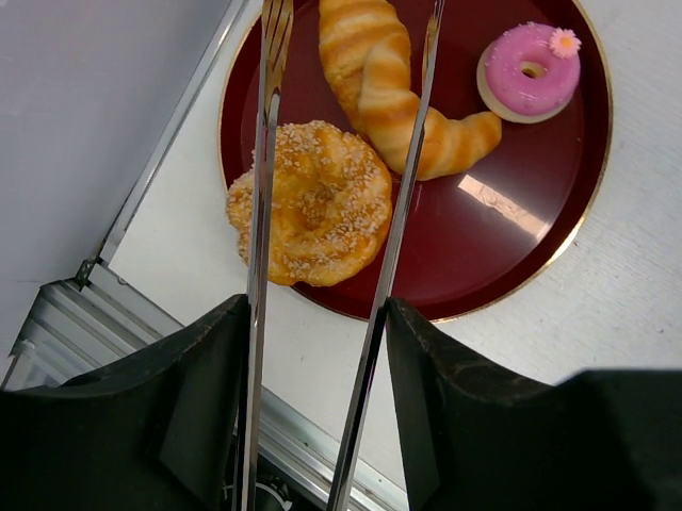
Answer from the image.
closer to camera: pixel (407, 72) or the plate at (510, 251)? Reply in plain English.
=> Pixel (407, 72) is the nearer one.
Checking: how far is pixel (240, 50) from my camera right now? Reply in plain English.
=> Maybe 33.9 cm.
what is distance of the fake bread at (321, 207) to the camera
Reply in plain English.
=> 31.7 cm, roughly.
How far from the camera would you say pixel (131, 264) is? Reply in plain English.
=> Its depth is about 41.4 cm.
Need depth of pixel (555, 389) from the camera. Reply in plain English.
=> Pixel (555, 389) sits about 4.1 cm away.
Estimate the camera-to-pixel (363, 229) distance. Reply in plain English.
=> It's about 28.4 cm away.
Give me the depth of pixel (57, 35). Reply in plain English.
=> It's 28.3 cm away.
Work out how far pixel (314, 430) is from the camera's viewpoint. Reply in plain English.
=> 39.6 cm or so.
